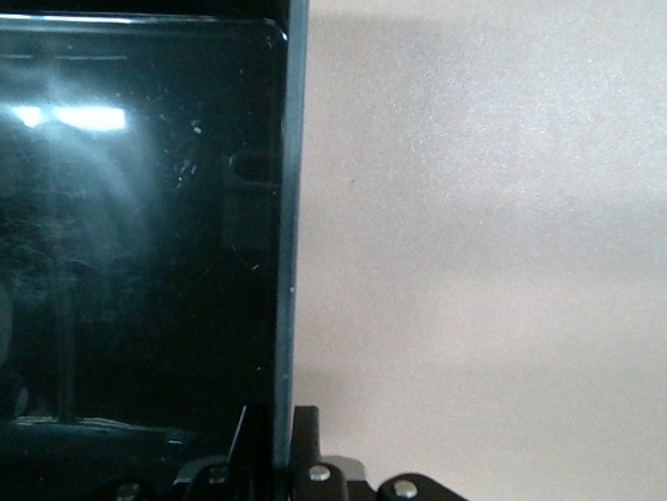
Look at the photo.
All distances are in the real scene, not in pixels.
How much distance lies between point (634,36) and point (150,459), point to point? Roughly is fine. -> Estimated: 0.27 m.
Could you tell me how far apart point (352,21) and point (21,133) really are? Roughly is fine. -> Estimated: 0.14 m.
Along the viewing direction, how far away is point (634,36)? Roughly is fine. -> It's 0.21 m away.
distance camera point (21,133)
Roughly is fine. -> Approximately 0.20 m.
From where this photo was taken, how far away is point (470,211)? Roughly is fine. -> Close to 0.22 m.
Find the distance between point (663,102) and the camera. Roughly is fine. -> Maybe 0.21 m.
